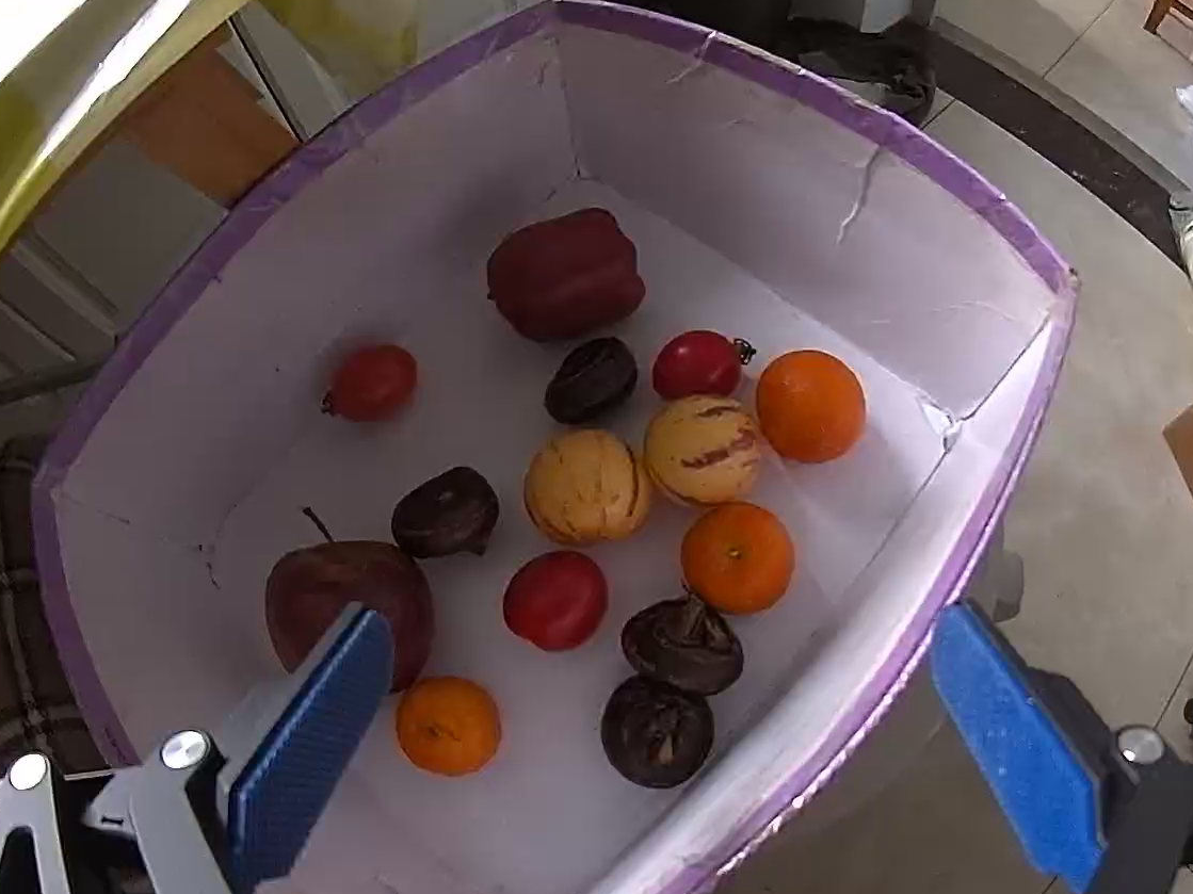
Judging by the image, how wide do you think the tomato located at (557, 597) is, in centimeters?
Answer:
~3.3 cm
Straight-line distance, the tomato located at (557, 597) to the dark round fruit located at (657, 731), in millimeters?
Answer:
~56 mm
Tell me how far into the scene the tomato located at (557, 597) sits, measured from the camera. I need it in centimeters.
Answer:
~21.2 cm
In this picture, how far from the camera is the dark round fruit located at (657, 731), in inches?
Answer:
~7.6 in
